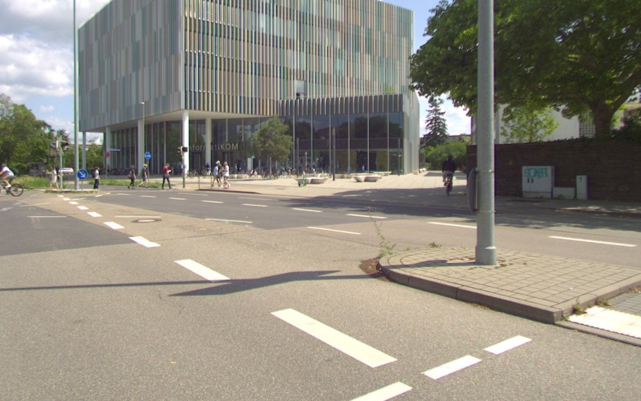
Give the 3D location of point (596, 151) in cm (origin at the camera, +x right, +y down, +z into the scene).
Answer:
(1084, -195, 2014)

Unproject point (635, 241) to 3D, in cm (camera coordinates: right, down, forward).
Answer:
(592, 71, 985)

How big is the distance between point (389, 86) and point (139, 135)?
4145cm

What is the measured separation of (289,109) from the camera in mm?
64325

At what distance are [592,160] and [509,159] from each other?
10.5 feet

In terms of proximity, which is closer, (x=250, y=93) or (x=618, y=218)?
(x=618, y=218)

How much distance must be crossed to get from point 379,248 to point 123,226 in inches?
265

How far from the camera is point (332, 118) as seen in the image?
6303 centimetres

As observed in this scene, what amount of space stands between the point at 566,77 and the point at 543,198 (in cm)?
493

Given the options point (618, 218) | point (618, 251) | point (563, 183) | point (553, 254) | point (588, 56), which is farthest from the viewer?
point (563, 183)

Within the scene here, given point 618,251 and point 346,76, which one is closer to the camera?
point 618,251

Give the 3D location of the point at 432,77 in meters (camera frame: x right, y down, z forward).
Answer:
(4.33, -4.64, 18.87)

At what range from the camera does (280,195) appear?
28558 millimetres

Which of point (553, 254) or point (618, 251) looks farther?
point (618, 251)

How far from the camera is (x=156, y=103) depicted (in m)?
59.9

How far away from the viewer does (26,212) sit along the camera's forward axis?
15.8m

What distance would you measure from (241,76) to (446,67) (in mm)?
45576

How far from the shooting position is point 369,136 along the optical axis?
62.2 metres

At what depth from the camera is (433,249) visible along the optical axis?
24.7 feet

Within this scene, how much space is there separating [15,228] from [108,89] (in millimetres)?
70290

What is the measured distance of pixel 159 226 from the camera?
37.0 ft

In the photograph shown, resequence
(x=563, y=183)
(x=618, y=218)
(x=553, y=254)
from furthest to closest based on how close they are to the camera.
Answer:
(x=563, y=183) > (x=618, y=218) > (x=553, y=254)

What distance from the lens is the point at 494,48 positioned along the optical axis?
6141 mm
